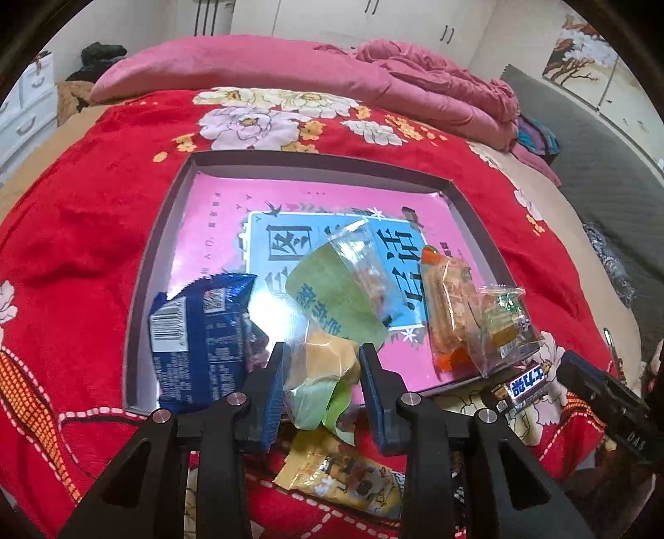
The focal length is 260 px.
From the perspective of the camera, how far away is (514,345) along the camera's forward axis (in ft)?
0.446

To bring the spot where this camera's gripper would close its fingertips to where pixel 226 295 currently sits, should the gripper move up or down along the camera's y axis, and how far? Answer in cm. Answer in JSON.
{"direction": "up", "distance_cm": 3.0}

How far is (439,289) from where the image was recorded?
186 mm

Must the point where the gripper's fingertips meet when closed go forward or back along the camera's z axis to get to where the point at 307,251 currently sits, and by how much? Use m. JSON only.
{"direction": "forward", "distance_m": 0.068}

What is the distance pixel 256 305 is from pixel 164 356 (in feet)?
0.242

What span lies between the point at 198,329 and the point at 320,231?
137 mm

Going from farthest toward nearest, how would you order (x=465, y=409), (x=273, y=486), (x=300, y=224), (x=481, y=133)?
1. (x=481, y=133)
2. (x=300, y=224)
3. (x=465, y=409)
4. (x=273, y=486)

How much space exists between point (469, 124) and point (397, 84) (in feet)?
0.931

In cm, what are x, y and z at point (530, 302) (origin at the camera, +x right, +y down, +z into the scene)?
(24.7, 2.2, 24.0)

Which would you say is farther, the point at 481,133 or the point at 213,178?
the point at 481,133

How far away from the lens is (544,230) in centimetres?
33.6

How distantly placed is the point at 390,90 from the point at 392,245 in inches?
20.25

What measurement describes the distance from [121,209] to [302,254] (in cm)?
17.6

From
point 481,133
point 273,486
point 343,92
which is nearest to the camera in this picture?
point 273,486

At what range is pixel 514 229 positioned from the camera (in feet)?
0.986

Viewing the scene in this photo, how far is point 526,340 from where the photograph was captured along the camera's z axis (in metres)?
0.160

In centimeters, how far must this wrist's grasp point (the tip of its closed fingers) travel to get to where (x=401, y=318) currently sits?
7.8

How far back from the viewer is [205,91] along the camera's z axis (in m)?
0.347

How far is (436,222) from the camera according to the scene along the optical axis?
0.852ft

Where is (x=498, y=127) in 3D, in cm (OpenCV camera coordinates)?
(63.5, -58.5, 65.7)

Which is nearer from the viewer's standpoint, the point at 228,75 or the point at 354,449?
the point at 354,449

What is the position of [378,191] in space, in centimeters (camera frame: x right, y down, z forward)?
(5.6, -10.3, 26.5)

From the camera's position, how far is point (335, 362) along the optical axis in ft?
0.321

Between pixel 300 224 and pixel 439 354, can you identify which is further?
pixel 300 224

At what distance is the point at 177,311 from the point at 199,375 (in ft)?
0.103

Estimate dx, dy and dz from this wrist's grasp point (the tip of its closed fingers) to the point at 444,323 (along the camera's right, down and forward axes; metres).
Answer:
(0.085, -0.007, 0.041)

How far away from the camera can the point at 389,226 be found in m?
0.238
